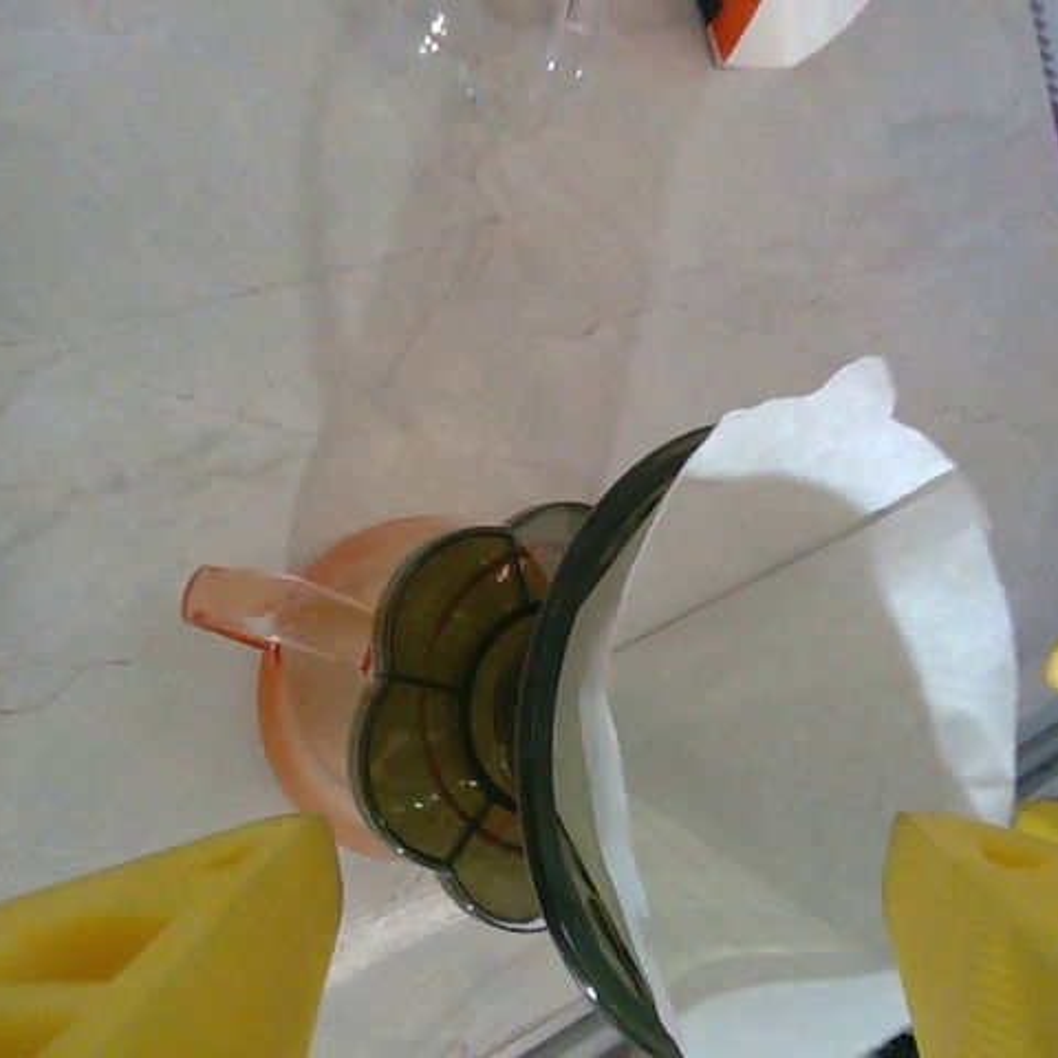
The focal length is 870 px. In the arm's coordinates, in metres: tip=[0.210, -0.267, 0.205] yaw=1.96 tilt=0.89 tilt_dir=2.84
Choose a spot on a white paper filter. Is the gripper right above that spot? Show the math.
White paper filter: at (796, 673)
Where the gripper would land: (192, 760)
Gap right in the picture ~ 0.066 m
Gap up in the picture ~ 0.022 m
Picture right, in the arm's axes = (cos(yaw), sin(yaw)) = (cos(1.96), sin(1.96)) = (-0.379, 0.925)
Picture up, in the arm's axes = (-sin(yaw), cos(yaw)) = (-0.925, -0.379)
Move = gap right * picture right + gap up * picture up = 0.066 * (-0.379, 0.925) + 0.022 * (-0.925, -0.379) = (-0.045, 0.053) m
Goal = tip + move = (0.210, -0.267) + (-0.045, 0.053) = (0.165, -0.214) m
Length of the move = sqrt((-0.045)**2 + 0.053**2) = 0.070 m
Lined up (within 0.02 m)? 0.070 >= 0.02, so no
